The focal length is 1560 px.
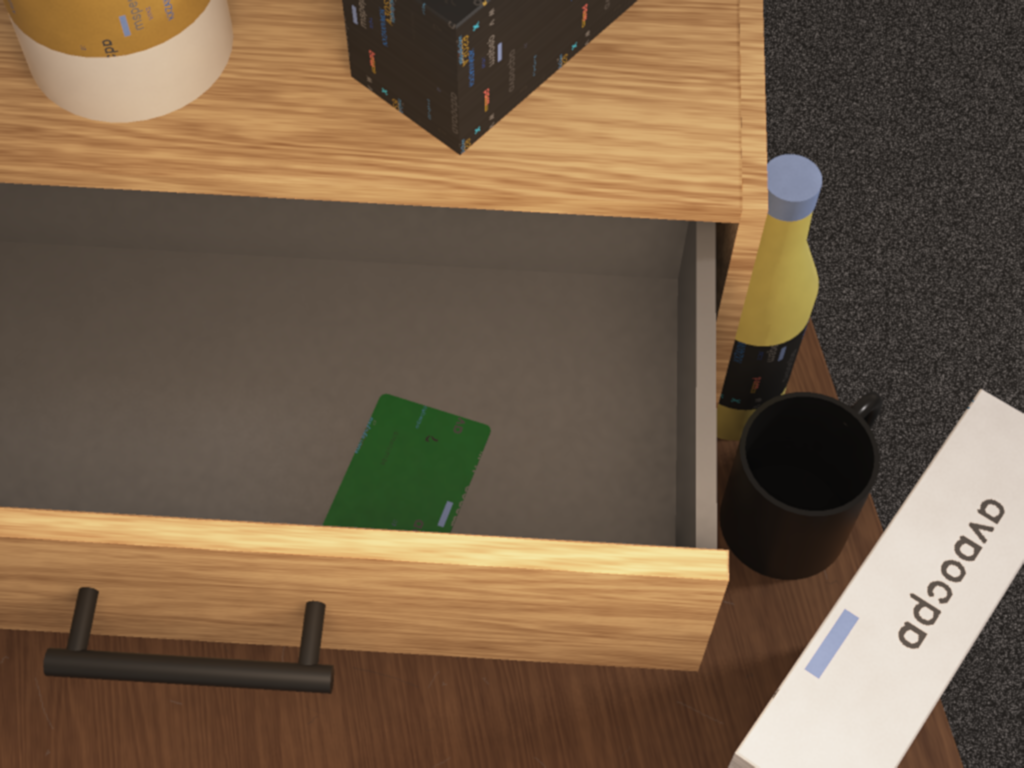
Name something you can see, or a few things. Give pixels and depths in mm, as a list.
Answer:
- card [409, 469]: 695 mm

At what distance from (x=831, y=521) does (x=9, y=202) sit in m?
0.462

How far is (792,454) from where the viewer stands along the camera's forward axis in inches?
37.46

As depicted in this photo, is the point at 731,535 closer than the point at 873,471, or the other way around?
the point at 873,471

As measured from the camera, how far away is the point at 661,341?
0.730m

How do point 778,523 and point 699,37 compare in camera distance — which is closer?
point 699,37

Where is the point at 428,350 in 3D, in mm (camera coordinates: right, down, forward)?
(-39, -16, 727)

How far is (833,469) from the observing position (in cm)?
94.0

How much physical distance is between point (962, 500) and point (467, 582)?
0.675 ft

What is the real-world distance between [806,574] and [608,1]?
0.404m

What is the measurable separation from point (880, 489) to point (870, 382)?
0.134m

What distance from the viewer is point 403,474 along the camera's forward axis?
694 millimetres

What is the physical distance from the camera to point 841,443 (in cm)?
91.3

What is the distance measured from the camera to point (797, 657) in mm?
907

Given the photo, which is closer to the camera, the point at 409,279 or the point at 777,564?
the point at 409,279

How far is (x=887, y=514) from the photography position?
5.514 feet

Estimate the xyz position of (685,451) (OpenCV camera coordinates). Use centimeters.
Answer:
(7.3, 2.9, 65.7)

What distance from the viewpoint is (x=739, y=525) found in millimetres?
908
